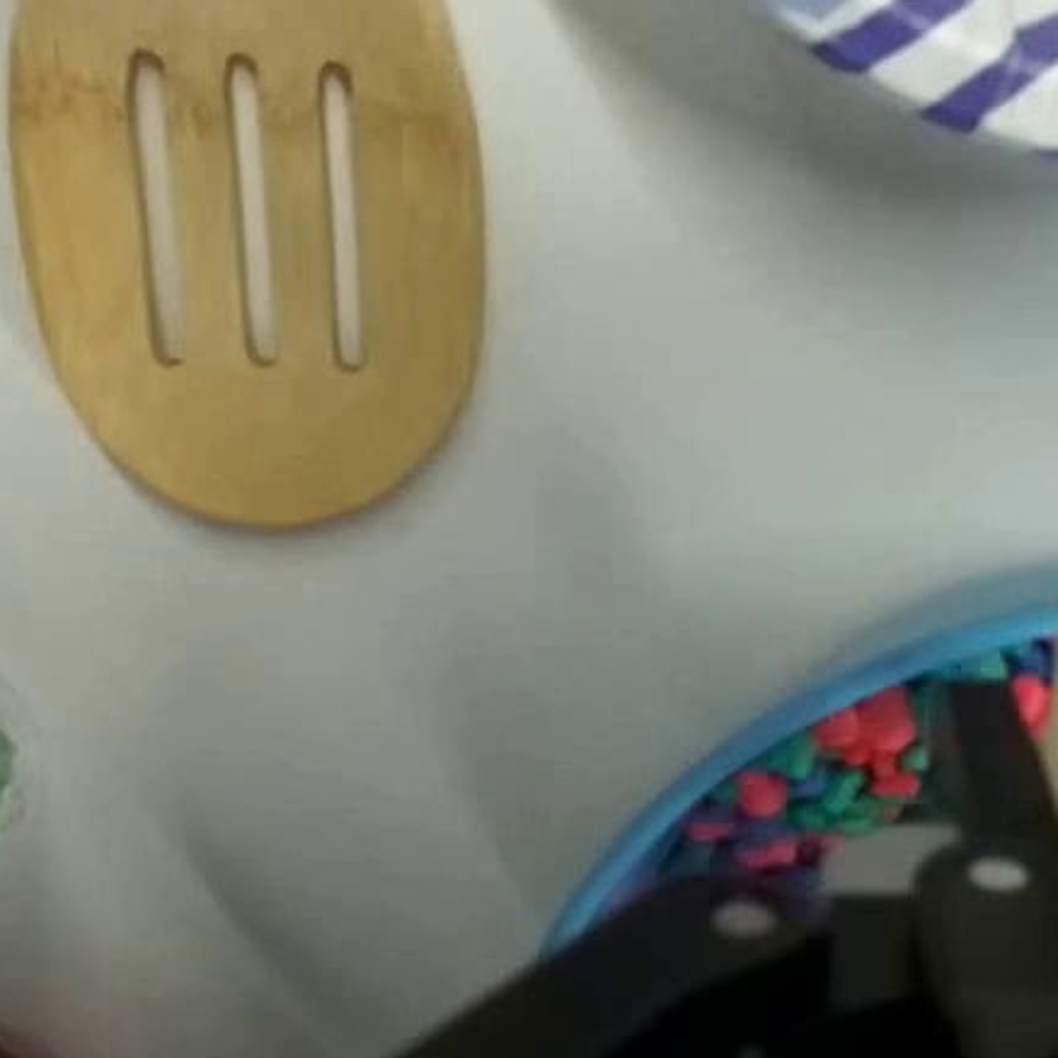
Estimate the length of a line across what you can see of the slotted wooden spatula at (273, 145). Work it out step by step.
True size: about 5.9 cm
Edge pixels: (10, 145), (478, 145)
Size in pixels = 478 - 10 = 468 px
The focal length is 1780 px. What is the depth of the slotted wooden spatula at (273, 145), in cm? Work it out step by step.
Distance from the camera = focal length * true size / size in pixels = 1780 * 5.9 / 468 = 22.4 cm
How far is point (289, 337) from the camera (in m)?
0.240
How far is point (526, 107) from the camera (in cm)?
22.8
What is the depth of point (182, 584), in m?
0.264
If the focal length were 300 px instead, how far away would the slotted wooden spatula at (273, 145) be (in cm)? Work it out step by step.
Distance from the camera = focal length * true size / size in pixels = 300 * 5.9 / 468 = 3.8 cm
